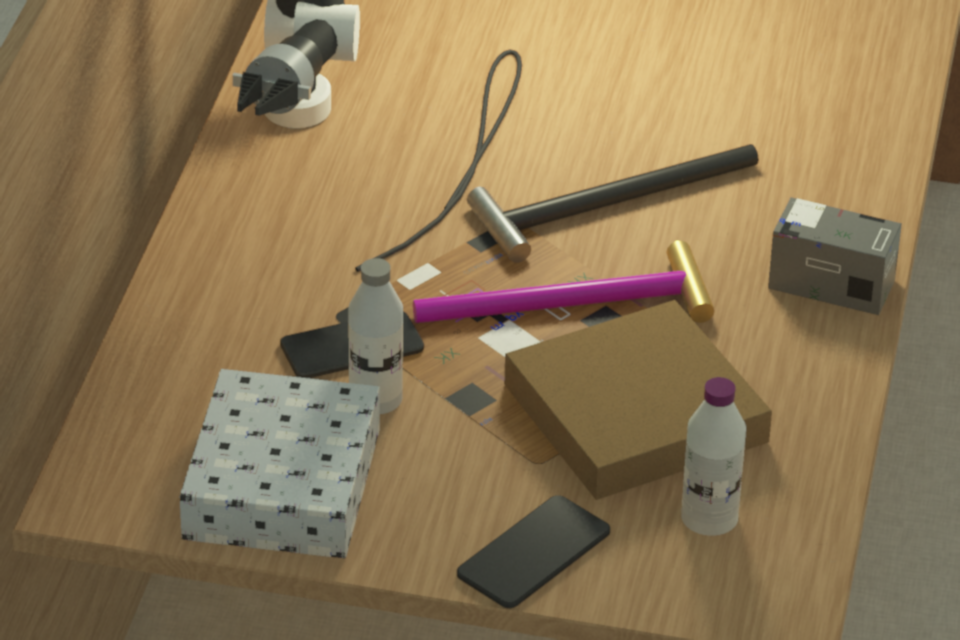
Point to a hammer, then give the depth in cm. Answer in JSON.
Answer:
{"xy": [581, 293], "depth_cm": 375.4}

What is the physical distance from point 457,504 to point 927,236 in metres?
1.572

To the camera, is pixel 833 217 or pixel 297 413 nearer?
pixel 297 413

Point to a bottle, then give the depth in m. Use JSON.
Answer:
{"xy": [714, 461], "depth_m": 3.431}

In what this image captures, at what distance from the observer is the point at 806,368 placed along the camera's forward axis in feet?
12.131

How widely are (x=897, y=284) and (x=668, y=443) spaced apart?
1.367ft

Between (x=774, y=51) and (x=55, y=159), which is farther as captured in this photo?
(x=774, y=51)

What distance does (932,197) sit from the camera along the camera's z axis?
4991mm

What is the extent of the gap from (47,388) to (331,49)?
47.7 cm

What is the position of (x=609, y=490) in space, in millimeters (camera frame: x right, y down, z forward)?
(130, 171, 3529)

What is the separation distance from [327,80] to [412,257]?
306mm

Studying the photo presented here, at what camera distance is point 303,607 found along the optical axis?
14.166 ft

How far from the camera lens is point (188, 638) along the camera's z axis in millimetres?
4272

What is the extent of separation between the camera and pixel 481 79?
161.23 inches

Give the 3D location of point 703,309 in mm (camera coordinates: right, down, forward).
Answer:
(238, -11, 3741)

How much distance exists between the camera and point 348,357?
3683 millimetres

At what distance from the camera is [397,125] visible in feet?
13.194

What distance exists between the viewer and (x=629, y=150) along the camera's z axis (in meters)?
3.992

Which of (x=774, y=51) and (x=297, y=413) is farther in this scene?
(x=774, y=51)
